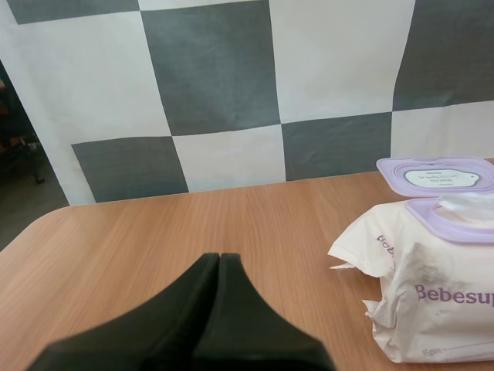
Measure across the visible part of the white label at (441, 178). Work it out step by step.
Actual size ≈ 6.8 cm
Endpoints: (405, 178), (479, 178)
Size in pixels = 479 − 405 = 74 px
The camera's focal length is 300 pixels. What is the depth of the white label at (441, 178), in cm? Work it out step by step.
Depth = focal length × actual size / size in pixels = 300 × 6.8 / 74 = 27.6 cm
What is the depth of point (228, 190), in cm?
45.1
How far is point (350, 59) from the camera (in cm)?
37.1
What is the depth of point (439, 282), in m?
0.18
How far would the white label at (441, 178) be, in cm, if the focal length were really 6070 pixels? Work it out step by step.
Depth = focal length × actual size / size in pixels = 6070 × 6.8 / 74 = 557.8 cm
